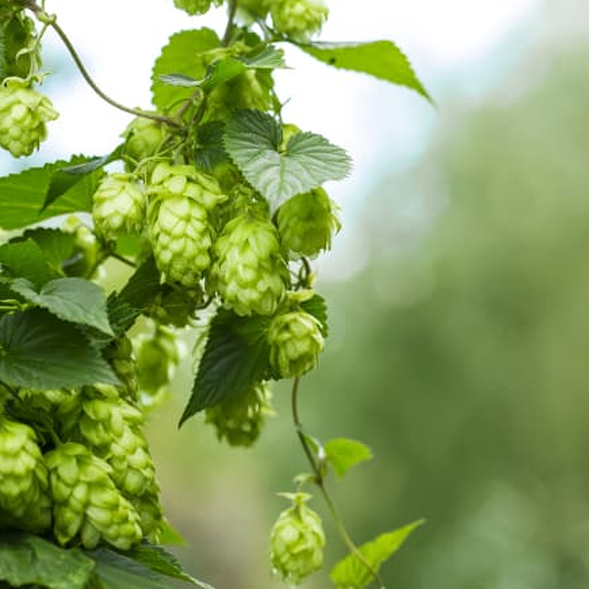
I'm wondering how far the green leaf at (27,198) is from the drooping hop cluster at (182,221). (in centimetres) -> 12.4 centimetres
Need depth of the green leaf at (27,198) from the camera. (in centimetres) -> 69.0 centimetres
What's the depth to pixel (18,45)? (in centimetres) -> 66.2 centimetres
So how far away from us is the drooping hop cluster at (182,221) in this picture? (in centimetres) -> 58.9 centimetres
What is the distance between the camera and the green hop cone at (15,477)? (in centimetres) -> 54.2 centimetres
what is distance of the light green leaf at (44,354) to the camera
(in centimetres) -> 57.2 centimetres
